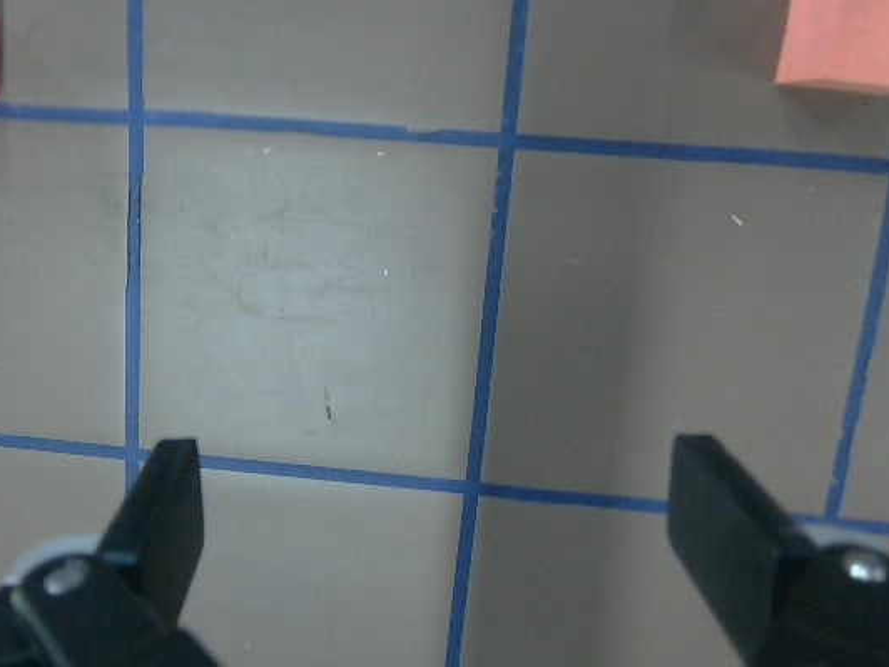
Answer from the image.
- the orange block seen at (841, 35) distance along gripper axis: 29 cm
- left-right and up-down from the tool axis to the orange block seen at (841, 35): 23 cm right, then 10 cm up
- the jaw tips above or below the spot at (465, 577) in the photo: above
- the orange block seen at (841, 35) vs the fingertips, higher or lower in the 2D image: higher
